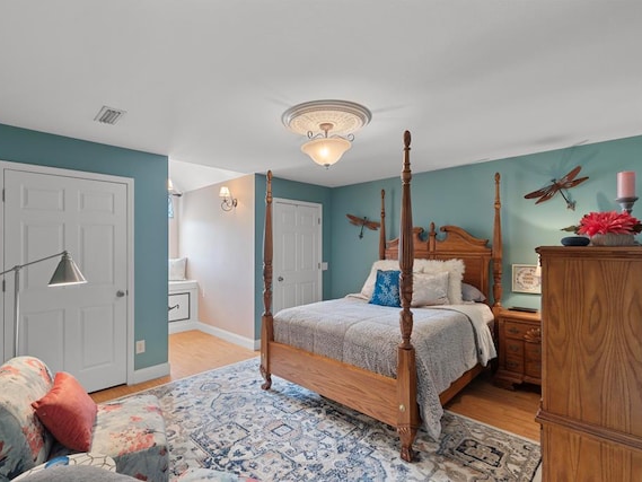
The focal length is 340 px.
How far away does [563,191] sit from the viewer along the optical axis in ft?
11.1

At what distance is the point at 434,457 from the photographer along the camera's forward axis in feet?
7.19

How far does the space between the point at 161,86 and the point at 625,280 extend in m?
2.40

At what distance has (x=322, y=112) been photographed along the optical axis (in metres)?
2.25

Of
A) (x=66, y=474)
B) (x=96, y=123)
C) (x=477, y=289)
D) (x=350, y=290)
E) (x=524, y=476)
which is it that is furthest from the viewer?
(x=350, y=290)

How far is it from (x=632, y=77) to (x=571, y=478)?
2110 millimetres

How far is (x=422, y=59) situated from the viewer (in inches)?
69.3

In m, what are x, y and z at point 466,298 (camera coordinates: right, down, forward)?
(1.57, 0.62, 3.70)

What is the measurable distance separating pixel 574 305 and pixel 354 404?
1738 millimetres

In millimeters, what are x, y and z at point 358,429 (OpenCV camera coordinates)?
(273, 1397, 2510)

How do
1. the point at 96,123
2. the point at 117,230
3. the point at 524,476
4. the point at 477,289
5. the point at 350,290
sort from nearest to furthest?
the point at 524,476
the point at 96,123
the point at 117,230
the point at 477,289
the point at 350,290

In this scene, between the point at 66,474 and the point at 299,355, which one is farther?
the point at 299,355

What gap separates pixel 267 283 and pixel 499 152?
270 centimetres

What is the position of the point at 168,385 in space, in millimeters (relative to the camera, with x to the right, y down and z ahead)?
(-1484, 1404, 3221)

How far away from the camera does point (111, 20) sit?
1.42 m

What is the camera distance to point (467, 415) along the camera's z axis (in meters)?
2.75

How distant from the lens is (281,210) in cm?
476

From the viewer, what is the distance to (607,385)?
3.83 feet

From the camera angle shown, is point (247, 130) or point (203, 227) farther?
point (203, 227)

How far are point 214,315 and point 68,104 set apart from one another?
3492 millimetres

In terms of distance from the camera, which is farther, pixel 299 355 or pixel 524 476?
pixel 299 355

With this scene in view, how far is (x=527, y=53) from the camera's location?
5.67ft

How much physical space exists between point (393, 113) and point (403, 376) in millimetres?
1810
